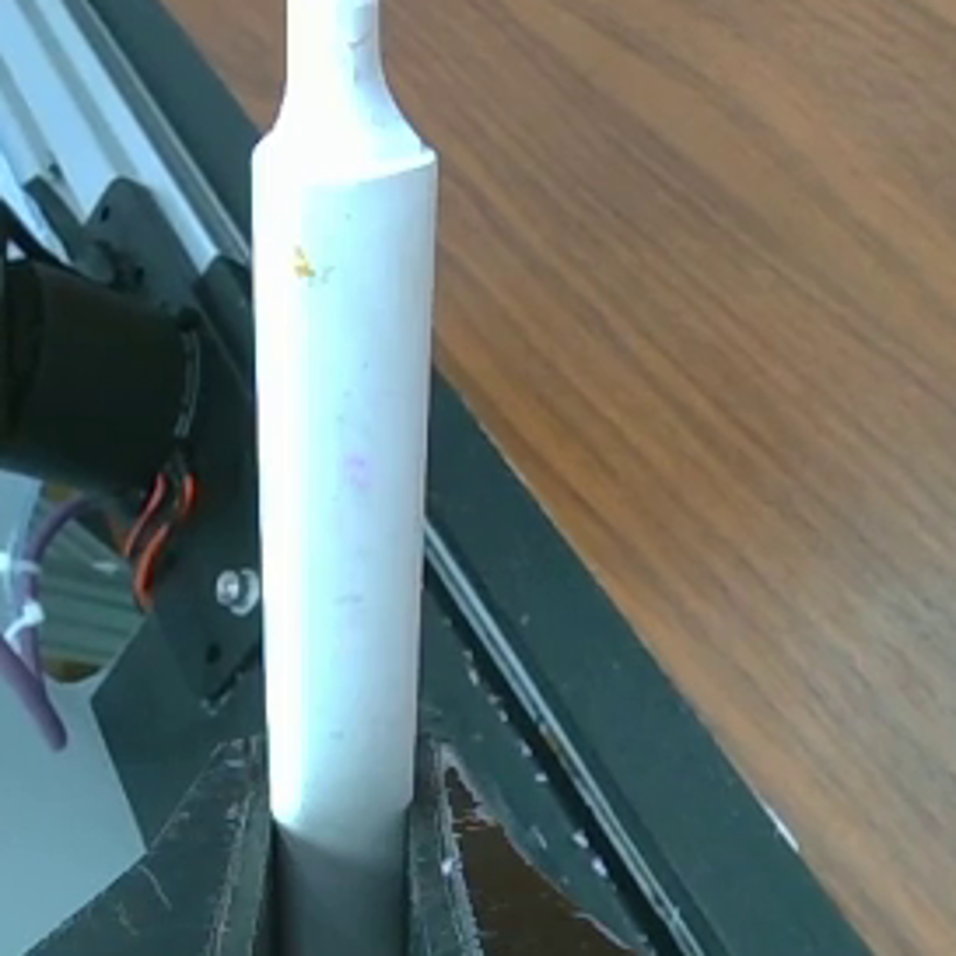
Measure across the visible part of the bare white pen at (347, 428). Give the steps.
Physical span ≈ 1.2 cm
Edge pixels: (260, 428), (425, 428)
Span in the image = 425 − 260 = 165 px
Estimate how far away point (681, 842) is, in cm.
28.8
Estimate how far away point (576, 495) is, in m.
0.326
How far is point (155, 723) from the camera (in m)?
0.422
